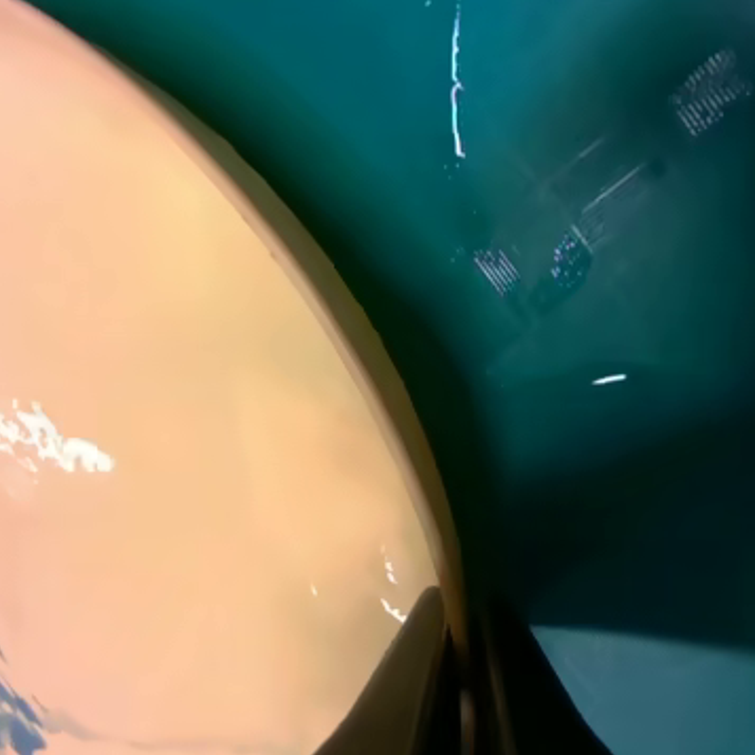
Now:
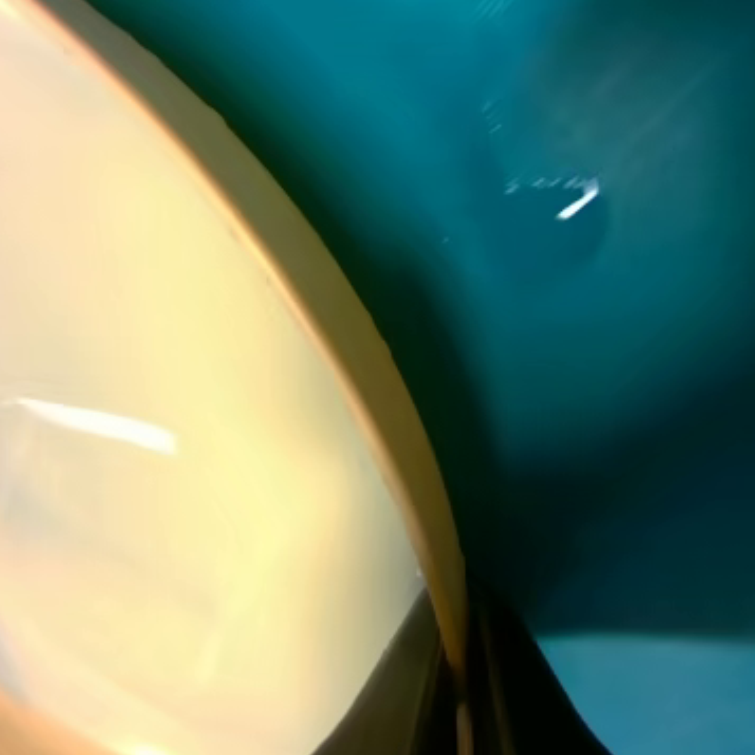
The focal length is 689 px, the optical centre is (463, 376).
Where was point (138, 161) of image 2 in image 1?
[250, 282]
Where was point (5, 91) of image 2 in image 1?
[132, 202]
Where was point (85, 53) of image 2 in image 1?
[223, 189]
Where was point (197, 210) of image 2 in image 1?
[299, 332]
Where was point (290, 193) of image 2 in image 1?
[387, 329]
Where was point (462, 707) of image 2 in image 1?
on the gripper
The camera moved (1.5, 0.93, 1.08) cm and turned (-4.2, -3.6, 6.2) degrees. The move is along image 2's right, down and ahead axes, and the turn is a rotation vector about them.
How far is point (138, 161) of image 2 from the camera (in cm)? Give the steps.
Match in image 1: (250, 282)
Lens distortion: small
With the camera's turn undone = (250, 282) rotated by (4.2, 3.6, -6.2) degrees = (283, 253)
Shift in x = 283 - 138 = 145 px
Pixels from centre = 283 - 463 = -180 px
Depth = (focal length × move right - pixels from centre × move ahead) / shift = (689 × 1.5 - (-180) × 1.08) / 145 = (1033.5 - (-194.4)) / 145 = 1227.9 / 145 = 8.5 cm
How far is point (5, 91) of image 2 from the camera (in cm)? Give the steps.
Match in image 1: (132, 202)
Lens distortion: small
With the camera's turn undone = (132, 202) rotated by (4.2, 3.6, -6.2) degrees = (159, 188)
Shift in x = 159 - 5 = 154 px
Pixels from centre = 159 - 463 = -304 px
Depth = (focal length × move right - pixels from centre × move ahead) / shift = (689 × 1.5 - (-304) × 1.08) / 154 = (1033.5 - (-328.32)) / 154 = 1361.82 / 154 = 8.8 cm
